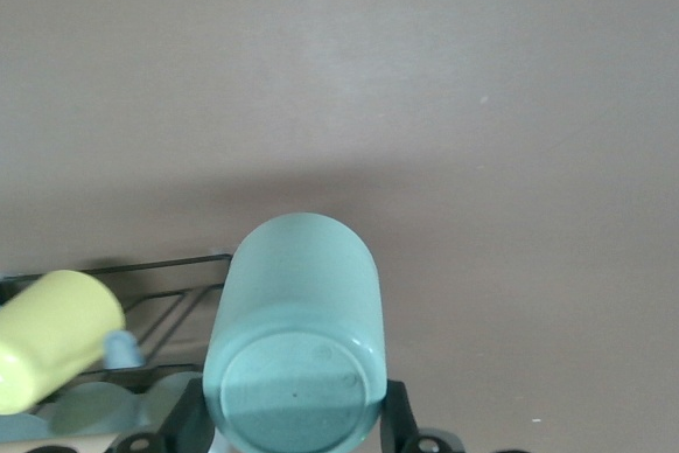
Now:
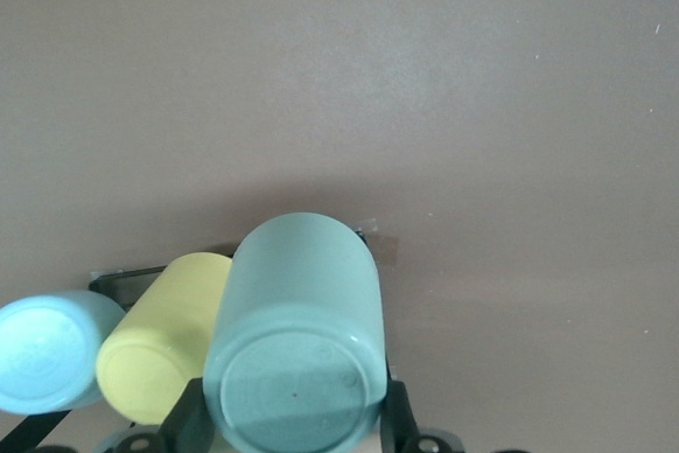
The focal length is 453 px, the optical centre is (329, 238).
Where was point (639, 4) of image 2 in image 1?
[469, 80]
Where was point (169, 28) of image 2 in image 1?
[65, 74]
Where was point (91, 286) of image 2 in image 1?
out of view
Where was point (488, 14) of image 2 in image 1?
[340, 79]
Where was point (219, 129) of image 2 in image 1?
[109, 161]
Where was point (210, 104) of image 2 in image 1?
[101, 140]
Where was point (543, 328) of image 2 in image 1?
[390, 348]
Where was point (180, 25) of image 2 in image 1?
[75, 71]
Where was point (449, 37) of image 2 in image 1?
[307, 97]
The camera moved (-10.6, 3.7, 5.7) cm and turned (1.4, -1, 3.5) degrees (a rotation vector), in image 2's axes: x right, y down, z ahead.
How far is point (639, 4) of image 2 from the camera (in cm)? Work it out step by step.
Same point in image 1: (469, 80)
Lens distortion: small
Without the rotation = (469, 80) rotated by (-1.4, 1, -3.5) degrees = (467, 83)
Parallax in x = 467 - 639 = -172 px
Pixels from centre = 467 - 329 = 138 px
Depth = (focal length × move right - pixels from centre × move ahead) / parallax = (453 × (-10.6) - 138 × 5.7) / (-172) = (-4801.8 - 786.6) / (-172) = -5588.4 / (-172) = 32.5 cm
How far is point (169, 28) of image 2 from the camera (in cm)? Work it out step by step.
Same point in image 1: (65, 74)
Lens distortion: small
Without the rotation = (65, 74) rotated by (-1.4, 1, -3.5) degrees = (69, 104)
Parallax in x = 69 - 169 = -100 px
Pixels from centre = 69 - 329 = -260 px
Depth = (focal length × move right - pixels from centre × move ahead) / parallax = (453 × (-10.6) - (-260) × 5.7) / (-100) = (-4801.8 - (-1482)) / (-100) = -3319.8 / (-100) = 33.2 cm
